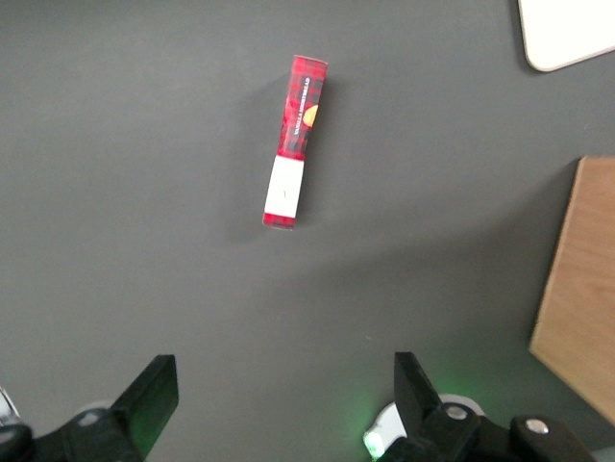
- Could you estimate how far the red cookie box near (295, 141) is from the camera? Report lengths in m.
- 0.459 metres
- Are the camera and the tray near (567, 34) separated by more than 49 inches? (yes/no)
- no
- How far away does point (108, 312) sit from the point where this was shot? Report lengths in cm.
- 61.6 centimetres
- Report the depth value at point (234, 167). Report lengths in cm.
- 56.6 centimetres
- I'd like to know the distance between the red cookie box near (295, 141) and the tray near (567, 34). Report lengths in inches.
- 17.2 inches
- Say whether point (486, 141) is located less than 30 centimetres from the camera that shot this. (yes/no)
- no
